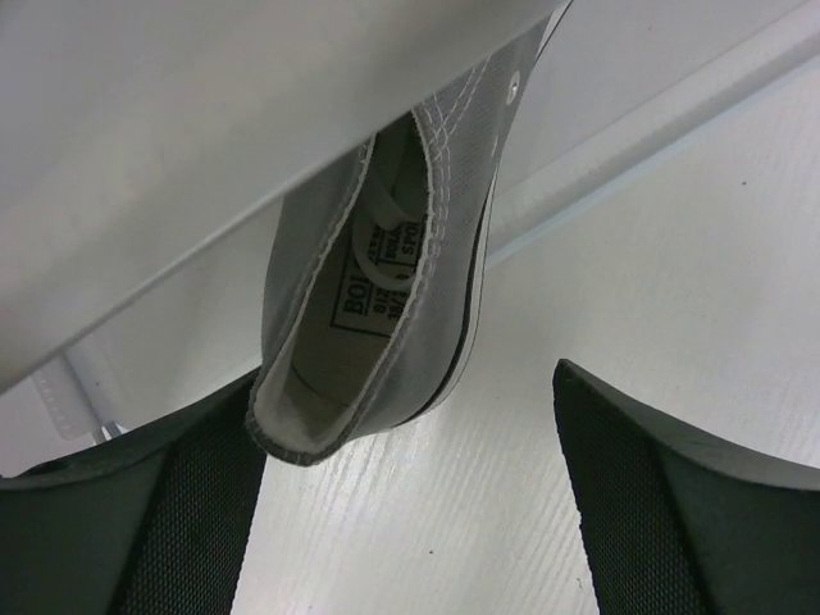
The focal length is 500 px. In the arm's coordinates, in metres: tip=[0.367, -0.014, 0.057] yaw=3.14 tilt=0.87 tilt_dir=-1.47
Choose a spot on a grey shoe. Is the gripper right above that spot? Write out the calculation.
Grey shoe: at (385, 308)
Spot straight below the gripper: (428, 356)
Offset right in the image: about -0.010 m
Offset up in the image: about 0.019 m
Image right, in the arm's axes = (cos(yaw), sin(yaw)) = (cos(3.14), sin(3.14)) = (-1.000, 0.002)
Image up, in the arm's axes = (-sin(yaw), cos(yaw)) = (-0.002, -1.000)
Move = offset right * image right + offset up * image up = -0.010 * (-1.000, 0.002) + 0.019 * (-0.002, -1.000) = (0.010, -0.019) m
Target = tip + move = (0.367, -0.014) + (0.010, -0.019) = (0.377, -0.033) m
Distance to move = sqrt(0.010^2 + (-0.019)^2) = 0.021 m
Lined up (within 0.02 m)? 0.021 >= 0.02, so no
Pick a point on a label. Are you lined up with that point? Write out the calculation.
Label: at (358, 297)
Spot straight below the gripper: (428, 356)
Offset right in the image: about -0.019 m
Offset up in the image: about 0.023 m
Image right, in the arm's axes = (cos(yaw), sin(yaw)) = (cos(3.14), sin(3.14)) = (-1.000, 0.002)
Image up, in the arm's axes = (-sin(yaw), cos(yaw)) = (-0.002, -1.000)
Move = offset right * image right + offset up * image up = -0.019 * (-1.000, 0.002) + 0.023 * (-0.002, -1.000) = (0.019, -0.023) m
Target = tip + move = (0.367, -0.014) + (0.019, -0.023) = (0.386, -0.037) m
Distance to move = sqrt(0.019^2 + (-0.023)^2) = 0.030 m
Lined up (within 0.02 m)? 0.030 >= 0.02, so no
